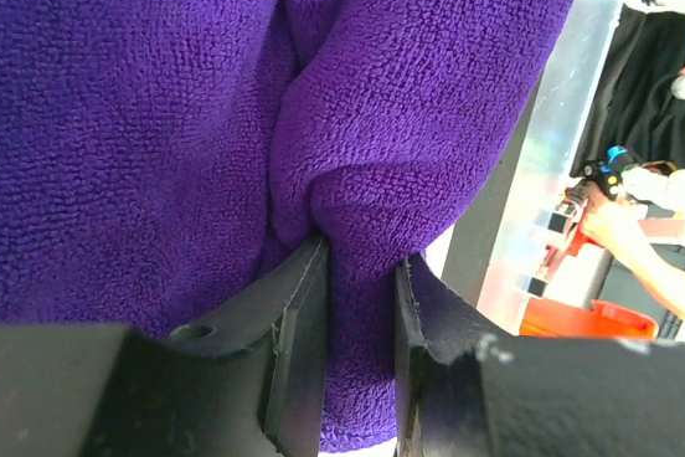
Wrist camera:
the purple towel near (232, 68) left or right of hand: Left.
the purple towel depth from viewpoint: 10.9 cm.
